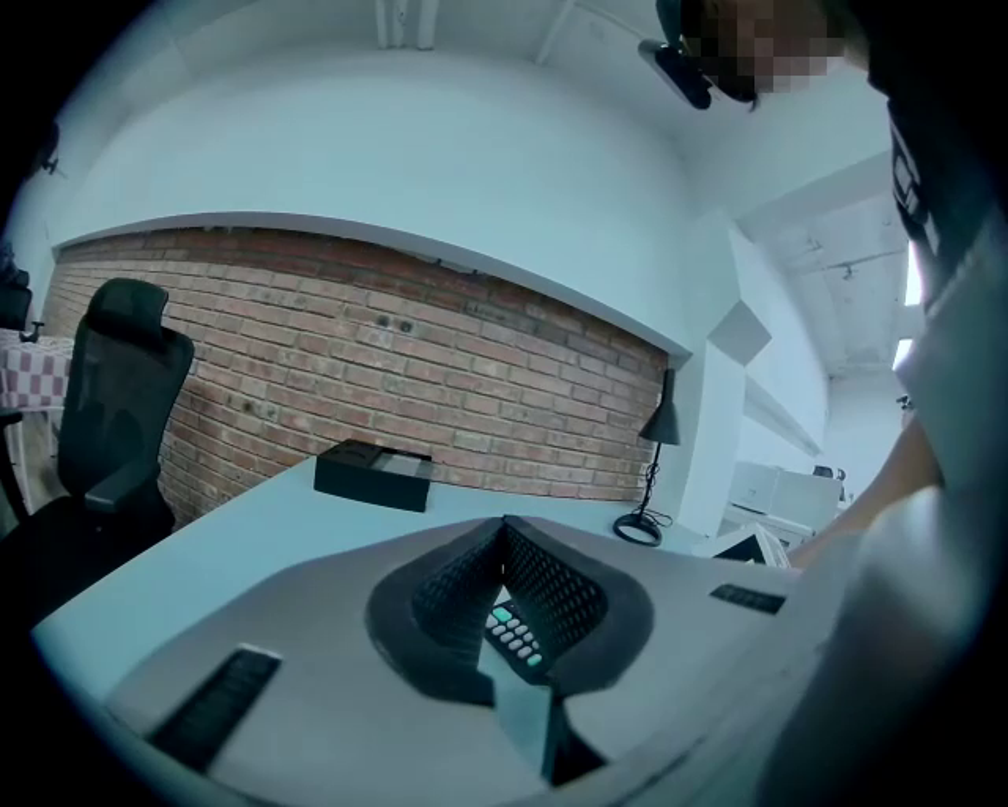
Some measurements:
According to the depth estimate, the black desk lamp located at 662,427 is 56.0 centimetres from the camera.
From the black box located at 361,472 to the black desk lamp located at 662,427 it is 72.8 centimetres.
